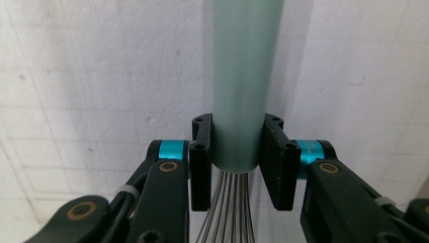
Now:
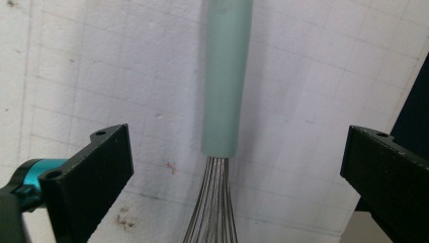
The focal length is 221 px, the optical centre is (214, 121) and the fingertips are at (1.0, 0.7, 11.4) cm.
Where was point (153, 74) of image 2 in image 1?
[125, 70]
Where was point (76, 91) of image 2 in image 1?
[45, 112]
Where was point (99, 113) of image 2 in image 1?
[82, 131]
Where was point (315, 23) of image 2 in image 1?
out of view
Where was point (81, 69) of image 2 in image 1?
[38, 84]
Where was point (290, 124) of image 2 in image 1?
[327, 92]
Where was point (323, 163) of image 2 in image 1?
[379, 134]
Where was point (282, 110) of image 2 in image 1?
[314, 78]
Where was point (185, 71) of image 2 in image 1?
[165, 55]
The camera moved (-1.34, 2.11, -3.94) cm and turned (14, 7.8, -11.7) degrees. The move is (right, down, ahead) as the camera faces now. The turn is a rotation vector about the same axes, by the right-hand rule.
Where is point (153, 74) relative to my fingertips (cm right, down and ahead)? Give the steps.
Same point in image 1: (125, 70)
Lens distortion: small
With the camera's turn undone = (125, 70) rotated by (-14, -7.8, 11.7) degrees = (99, 103)
Disparity in x = 99 - 153 = -54 px
Pixels from centre = 99 - 214 = -115 px
Depth = (focal length * move right - pixels from centre * move ahead) / disparity = (221 * (-1.34) - (-115) * (-3.94)) / (-54) = (-296.14 - 453.1) / (-54) = -749.24 / (-54) = 13.9 cm
Right of the camera = (x - centre x) * depth / focal length = (153 - 214) * 13.9 / 221 = -3.8 cm
Down from the camera = (y - centre y) * depth / focal length = (74 - 121) * 13.9 / 221 = -3.0 cm
Offset = (right, down, depth) - fingertips = (-3.8, -3.0, 13.9) - (1.0, 0.7, 11.4) = (-4.8, -3.7, 2.5) cm
Between the fingers? no
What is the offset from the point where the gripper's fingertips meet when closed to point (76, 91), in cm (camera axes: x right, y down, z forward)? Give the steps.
Same point in image 1: (45, 112)
Lens distortion: small
With the camera's turn undone = (45, 112) rotated by (-14, -7.8, 11.7) degrees = (-8, 126)
Disparity in x = -8 - 76 = -84 px
Pixels from centre = -8 - 214 = -222 px
Depth = (focal length * move right - pixels from centre * move ahead) / disparity = (221 * (-1.34) - (-222) * (-3.94)) / (-84) = (-296.14 - 874.68) / (-84) = -1170.82 / (-84) = 13.9 cm
Right of the camera = (x - centre x) * depth / focal length = (76 - 214) * 13.9 / 221 = -8.7 cm
Down from the camera = (y - centre y) * depth / focal length = (91 - 121) * 13.9 / 221 = -1.9 cm
Offset = (right, down, depth) - fingertips = (-8.7, -1.9, 13.9) - (1.0, 0.7, 11.4) = (-9.7, -2.6, 2.5) cm
Between the fingers? no
